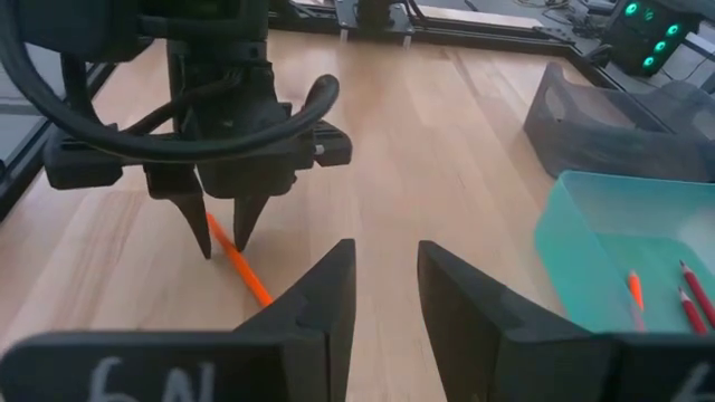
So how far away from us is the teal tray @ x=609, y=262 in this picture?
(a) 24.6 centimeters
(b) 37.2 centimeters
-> (a)
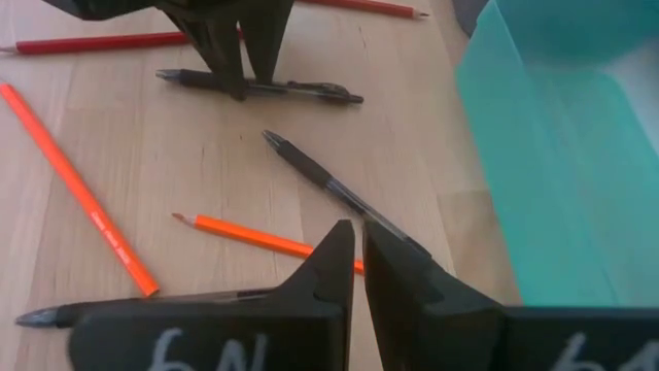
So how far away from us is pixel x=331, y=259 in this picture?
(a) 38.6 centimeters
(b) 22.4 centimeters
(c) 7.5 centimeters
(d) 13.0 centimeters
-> (c)
